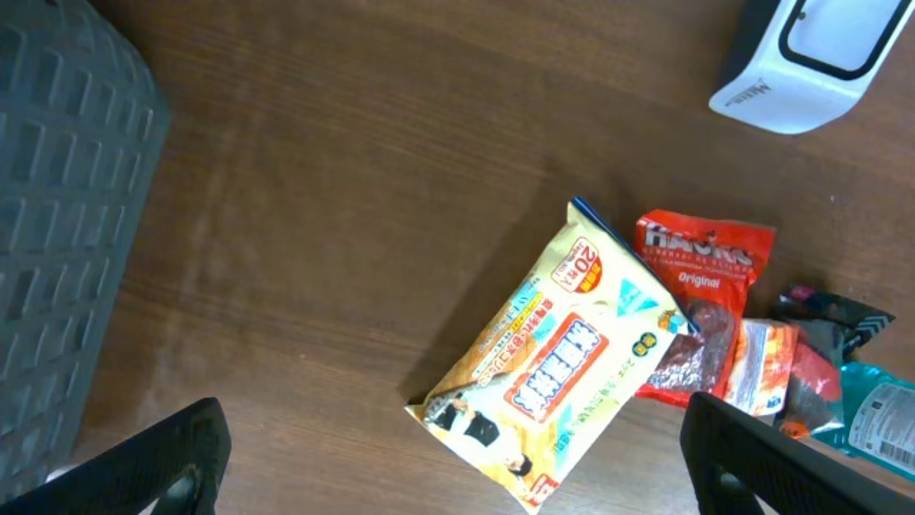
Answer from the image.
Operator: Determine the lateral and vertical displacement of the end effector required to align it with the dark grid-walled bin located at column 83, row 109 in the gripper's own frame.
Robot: Left: 7.6 inches, then up: 1.5 inches.
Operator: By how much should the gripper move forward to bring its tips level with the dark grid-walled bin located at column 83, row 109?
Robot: 6.9 inches.
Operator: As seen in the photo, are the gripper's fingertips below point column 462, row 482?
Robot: No.
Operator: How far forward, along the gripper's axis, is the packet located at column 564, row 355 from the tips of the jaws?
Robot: 8.2 inches.
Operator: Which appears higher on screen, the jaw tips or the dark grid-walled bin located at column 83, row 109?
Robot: The dark grid-walled bin located at column 83, row 109.
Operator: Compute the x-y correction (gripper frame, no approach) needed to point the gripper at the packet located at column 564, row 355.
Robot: Right: 3.1 inches, then down: 5.7 inches.
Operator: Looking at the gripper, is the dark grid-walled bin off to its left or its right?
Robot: Left.
